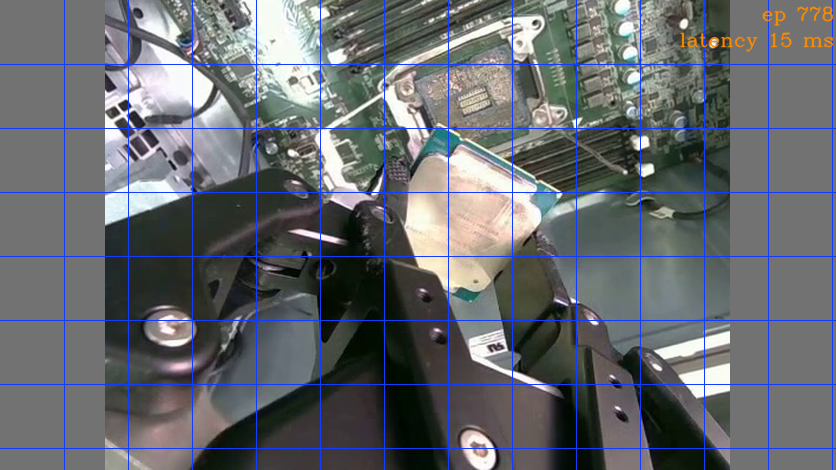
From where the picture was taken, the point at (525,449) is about 7.1 centimetres away.
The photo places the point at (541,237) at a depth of 14.3 centimetres.
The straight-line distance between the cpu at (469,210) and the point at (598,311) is 13.8 centimetres.
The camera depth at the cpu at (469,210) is 14.1 centimetres.
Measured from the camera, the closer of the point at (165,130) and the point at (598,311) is the point at (598,311).
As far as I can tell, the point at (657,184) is 30.2 centimetres from the camera.
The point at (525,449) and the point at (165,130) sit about 32.8 centimetres from each other.
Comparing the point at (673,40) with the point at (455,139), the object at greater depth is the point at (673,40).
